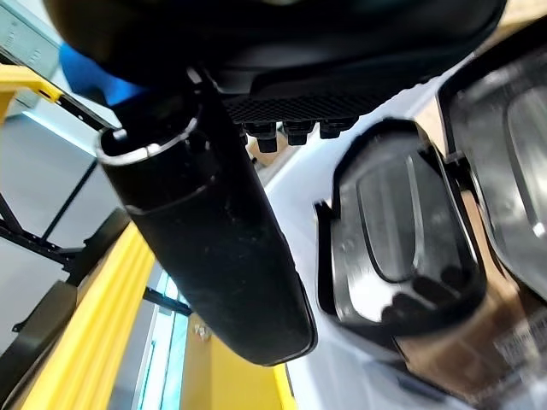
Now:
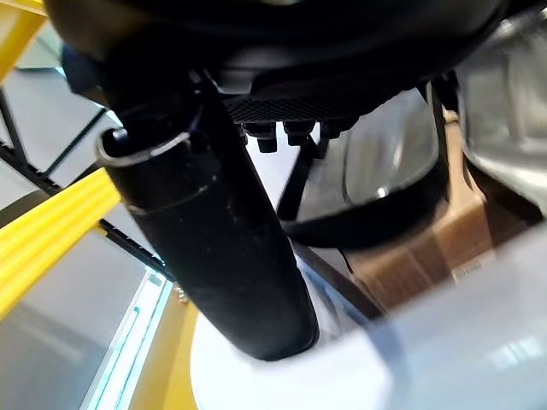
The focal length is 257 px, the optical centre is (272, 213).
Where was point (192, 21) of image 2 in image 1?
on the gripper
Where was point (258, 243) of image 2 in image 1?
on the gripper
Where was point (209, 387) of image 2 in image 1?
out of view
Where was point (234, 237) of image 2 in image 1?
on the gripper
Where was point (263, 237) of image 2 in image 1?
on the gripper
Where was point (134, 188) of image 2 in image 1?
on the gripper
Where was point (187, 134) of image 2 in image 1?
on the gripper
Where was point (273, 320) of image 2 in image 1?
on the gripper
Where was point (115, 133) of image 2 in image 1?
on the gripper
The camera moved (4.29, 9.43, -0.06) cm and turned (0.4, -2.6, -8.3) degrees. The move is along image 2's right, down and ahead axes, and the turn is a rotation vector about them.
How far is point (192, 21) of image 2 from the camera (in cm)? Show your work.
In image 1: it moves with the camera, so can't triangulate
Estimated depth ≈ 4.0 cm
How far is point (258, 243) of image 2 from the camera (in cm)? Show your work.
In image 1: it moves with the camera, so can't triangulate
Estimated depth ≈ 6.4 cm
